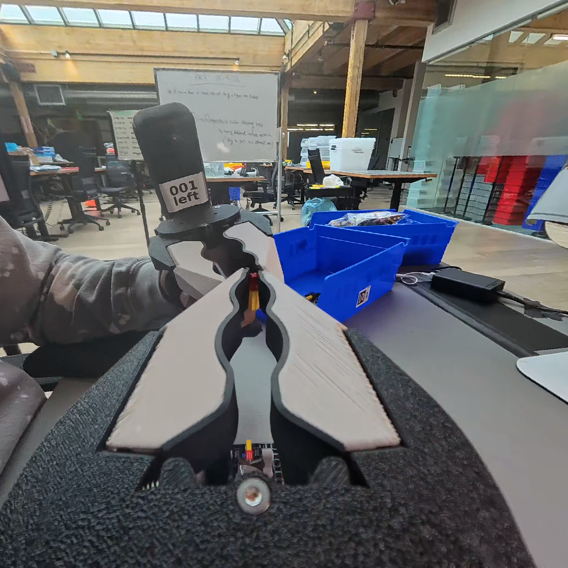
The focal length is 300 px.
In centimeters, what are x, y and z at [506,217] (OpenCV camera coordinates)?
(321.4, -95.8, 481.8)

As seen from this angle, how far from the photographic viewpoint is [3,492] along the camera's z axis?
7.99 inches

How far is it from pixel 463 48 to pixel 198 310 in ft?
21.587

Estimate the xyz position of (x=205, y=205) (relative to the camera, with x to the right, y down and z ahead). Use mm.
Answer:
(-75, -73, 281)

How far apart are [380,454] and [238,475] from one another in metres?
0.199

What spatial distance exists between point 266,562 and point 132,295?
0.360m

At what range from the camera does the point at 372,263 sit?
48.0cm

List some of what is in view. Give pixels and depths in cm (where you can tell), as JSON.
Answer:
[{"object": "power adapter", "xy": [466, 283], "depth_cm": 58.9}, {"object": "grey table", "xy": [441, 390], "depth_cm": 35.1}, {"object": "red pin", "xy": [253, 294]}]

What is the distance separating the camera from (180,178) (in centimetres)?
25.1

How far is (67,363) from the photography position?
1.127ft

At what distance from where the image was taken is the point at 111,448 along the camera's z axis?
0.190 ft

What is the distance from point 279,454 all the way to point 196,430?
222 millimetres

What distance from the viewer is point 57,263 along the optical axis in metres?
0.374

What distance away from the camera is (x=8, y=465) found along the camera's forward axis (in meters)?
0.223

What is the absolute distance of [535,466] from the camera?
0.872 ft
